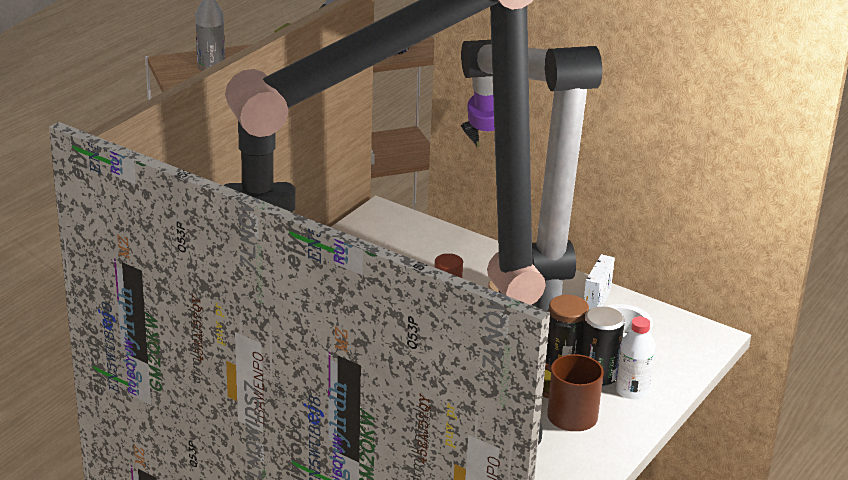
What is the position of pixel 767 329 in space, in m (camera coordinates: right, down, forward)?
(0.655, 0.171, 3.041)

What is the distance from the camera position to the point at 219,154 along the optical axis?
271.3cm

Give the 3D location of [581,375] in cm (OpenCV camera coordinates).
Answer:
(25.6, 22.0, 259.2)

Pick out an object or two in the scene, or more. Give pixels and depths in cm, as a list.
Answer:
- bottle (636, 360): 259.0 cm
- mug (574, 392): 251.4 cm

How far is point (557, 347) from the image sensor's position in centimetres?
267.1

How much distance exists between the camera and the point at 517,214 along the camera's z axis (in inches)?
97.99

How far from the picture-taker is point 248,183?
2288mm

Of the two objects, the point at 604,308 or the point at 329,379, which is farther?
the point at 604,308

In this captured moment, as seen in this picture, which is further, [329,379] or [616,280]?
[616,280]

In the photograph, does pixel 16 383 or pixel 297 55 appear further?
pixel 16 383

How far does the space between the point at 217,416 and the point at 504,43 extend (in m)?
0.700

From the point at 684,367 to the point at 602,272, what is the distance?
9.10 inches

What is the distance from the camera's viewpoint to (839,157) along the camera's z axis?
5.251 m

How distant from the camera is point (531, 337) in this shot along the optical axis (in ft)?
6.446

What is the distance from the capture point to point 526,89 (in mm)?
2380

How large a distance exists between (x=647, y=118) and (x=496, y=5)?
767mm

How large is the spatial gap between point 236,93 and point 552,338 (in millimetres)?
749

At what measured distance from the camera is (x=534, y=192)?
10.553 feet
